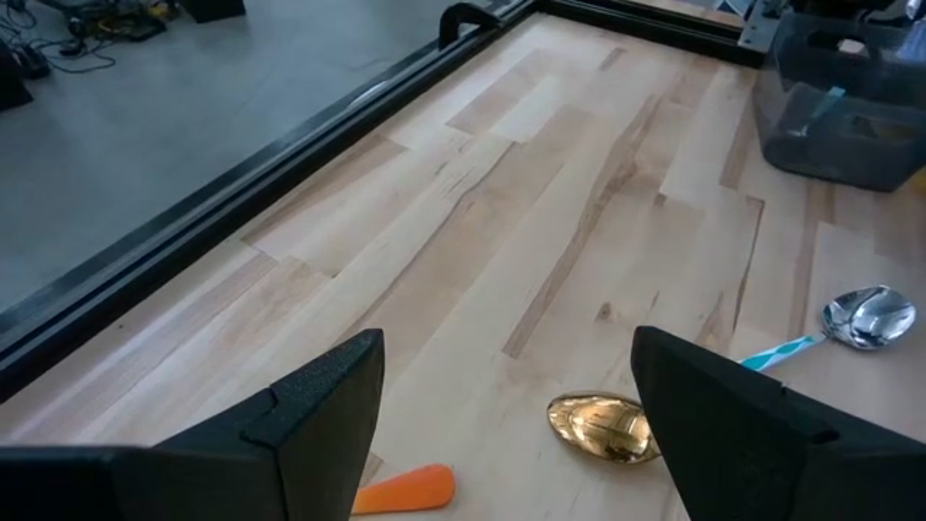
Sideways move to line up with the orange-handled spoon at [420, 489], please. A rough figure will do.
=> Best guess: 4 cm left.
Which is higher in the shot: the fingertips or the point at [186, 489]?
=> In the shot, the fingertips appear higher than the point at [186, 489].
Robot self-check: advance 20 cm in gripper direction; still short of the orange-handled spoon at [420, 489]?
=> no
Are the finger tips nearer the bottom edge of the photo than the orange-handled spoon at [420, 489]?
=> No.
